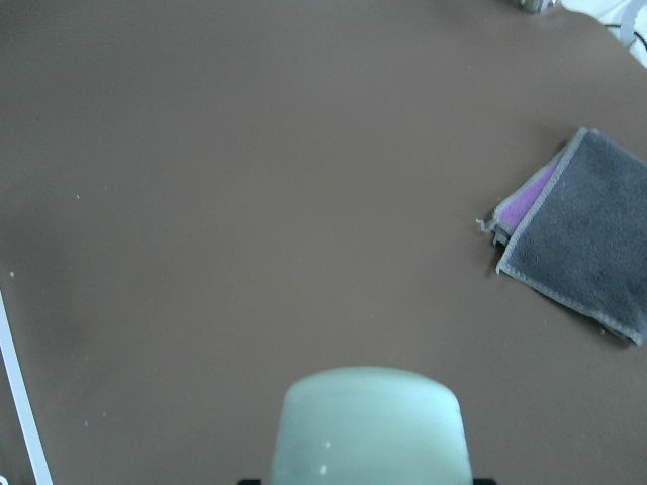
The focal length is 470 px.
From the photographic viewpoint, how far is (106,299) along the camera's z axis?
41.1 cm

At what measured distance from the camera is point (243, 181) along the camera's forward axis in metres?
0.428

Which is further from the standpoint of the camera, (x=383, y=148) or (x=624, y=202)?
(x=383, y=148)

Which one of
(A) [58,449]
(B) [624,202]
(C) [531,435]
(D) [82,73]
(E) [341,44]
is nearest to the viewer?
(C) [531,435]

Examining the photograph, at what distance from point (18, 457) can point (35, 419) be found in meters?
0.030

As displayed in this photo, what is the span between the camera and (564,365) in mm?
322

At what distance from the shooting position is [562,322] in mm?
332

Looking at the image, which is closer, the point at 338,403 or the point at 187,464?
the point at 338,403

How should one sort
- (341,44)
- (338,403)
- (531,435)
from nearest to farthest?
(338,403) → (531,435) → (341,44)

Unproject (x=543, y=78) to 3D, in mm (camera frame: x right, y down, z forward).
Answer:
(190, -142, 406)

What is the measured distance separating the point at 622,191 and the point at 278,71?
1.054 feet

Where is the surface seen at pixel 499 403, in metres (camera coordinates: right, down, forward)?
(0.120, 0.112, 0.322)

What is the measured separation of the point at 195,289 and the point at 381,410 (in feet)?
0.982

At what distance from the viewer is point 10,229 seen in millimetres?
459

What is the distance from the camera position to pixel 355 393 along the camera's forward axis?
13.1 centimetres

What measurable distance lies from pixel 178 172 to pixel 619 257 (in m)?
0.375

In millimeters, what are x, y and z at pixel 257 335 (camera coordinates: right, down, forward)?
(-54, 76, 373)

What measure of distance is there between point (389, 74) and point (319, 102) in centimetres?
7.0

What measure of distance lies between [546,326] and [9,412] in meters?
0.434

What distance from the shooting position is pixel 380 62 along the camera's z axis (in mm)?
445

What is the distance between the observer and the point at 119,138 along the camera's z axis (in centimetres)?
47.4

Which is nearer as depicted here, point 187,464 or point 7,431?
point 187,464

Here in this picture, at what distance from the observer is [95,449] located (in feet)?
1.196
